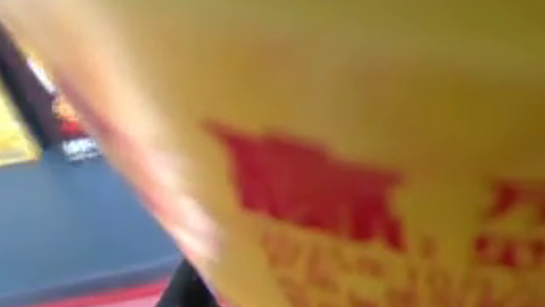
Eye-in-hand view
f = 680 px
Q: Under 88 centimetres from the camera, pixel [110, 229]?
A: yes
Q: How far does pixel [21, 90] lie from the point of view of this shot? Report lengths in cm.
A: 38.2 centimetres
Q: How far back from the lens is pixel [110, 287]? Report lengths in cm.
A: 33.9 centimetres
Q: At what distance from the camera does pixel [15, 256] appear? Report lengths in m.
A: 0.360 metres
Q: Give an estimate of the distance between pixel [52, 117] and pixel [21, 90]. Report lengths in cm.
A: 2.1 centimetres
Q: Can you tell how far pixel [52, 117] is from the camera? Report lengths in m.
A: 0.393 metres
